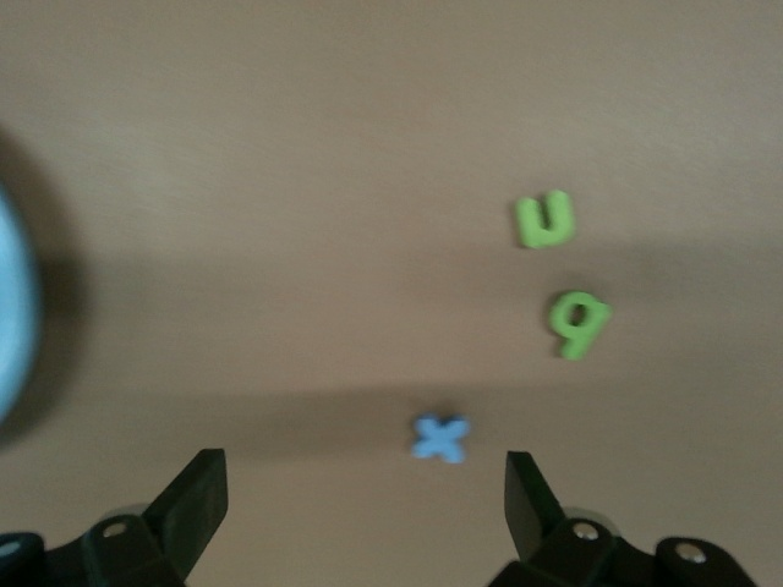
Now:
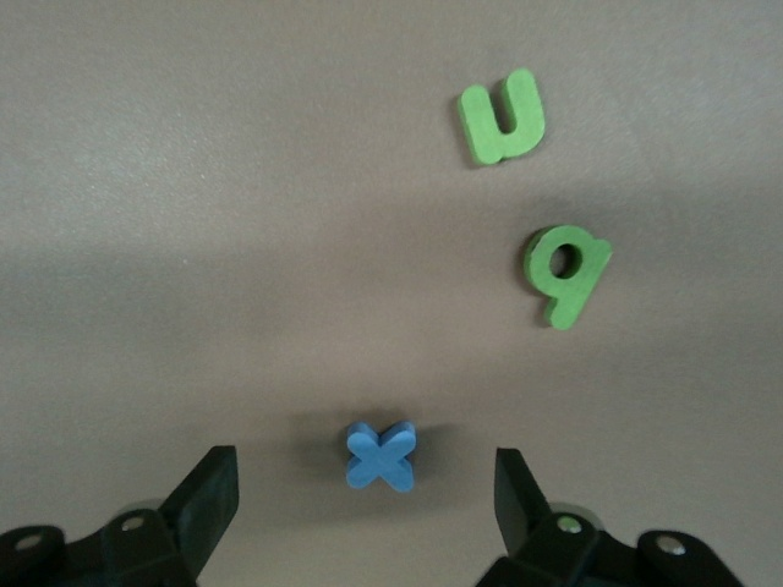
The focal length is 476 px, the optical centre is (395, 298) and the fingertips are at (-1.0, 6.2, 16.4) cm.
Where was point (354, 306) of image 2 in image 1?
[427, 330]
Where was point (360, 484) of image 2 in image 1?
[421, 455]
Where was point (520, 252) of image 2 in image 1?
[547, 305]
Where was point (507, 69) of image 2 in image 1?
[551, 188]
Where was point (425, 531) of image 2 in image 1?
[464, 494]
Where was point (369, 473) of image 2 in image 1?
[429, 448]
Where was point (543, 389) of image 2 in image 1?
[556, 400]
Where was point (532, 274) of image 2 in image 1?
[554, 321]
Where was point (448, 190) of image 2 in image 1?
[502, 259]
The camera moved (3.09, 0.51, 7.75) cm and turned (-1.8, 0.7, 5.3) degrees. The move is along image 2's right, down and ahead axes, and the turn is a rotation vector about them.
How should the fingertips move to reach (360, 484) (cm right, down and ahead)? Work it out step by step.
Same point in image 1: (421, 455)
Lens distortion: small
With the camera's turn undone = (421, 455) rotated by (1.8, -0.7, -5.3) degrees = (429, 436)
Disparity in x = 429 - 360 = 69 px
Pixels from centre = 429 - 395 = 34 px
Depth = (focal length × move right - pixels from centre × move ahead) / disparity = (476 × 3.09 - 34 × 7.75) / 69 = (1470.84 - 263.5) / 69 = 1207.34 / 69 = 17.5 cm
Right of the camera = (x - centre x) × depth / focal length = (360 - 395) × 17.5 / 476 = -1.3 cm
Down from the camera = (y - centre y) × depth / focal length = (484 - 298) × 17.5 / 476 = 6.8 cm
From the fingertips = (right, down, depth) - fingertips = (-1.3, 6.8, 17.5) - (-1.0, 6.2, 16.4) = (-0.3, 0.6, 1.1) cm
Would closing now pinch that exact spot? maybe
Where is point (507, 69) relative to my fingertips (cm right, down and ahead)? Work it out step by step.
Same point in image 1: (551, 188)
Lens distortion: small
With the camera's turn undone = (551, 188) rotated by (1.8, -0.7, -5.3) degrees = (534, 159)
Disparity in y = 159 - 69 = 90 px
Pixels from centre = 159 - 298 = -139 px
Depth = (focal length × move down - pixels from centre × move ahead) / disparity = (476 × 0.51 - (-139) × 7.75) / 90 = (242.76 - (-1077.25)) / 90 = 1320.01 / 90 = 14.7 cm
Right of the camera = (x - centre x) × depth / focal length = (507 - 395) × 14.7 / 476 = 3.5 cm
Down from the camera = (y - centre y) × depth / focal length = (69 - 298) × 14.7 / 476 = -7.1 cm
From the fingertips = (right, down, depth) - fingertips = (3.5, -7.1, 14.7) - (-1.0, 6.2, 16.4) = (4.5, -13.3, -1.7) cm
Would closing now pinch that exact spot? no
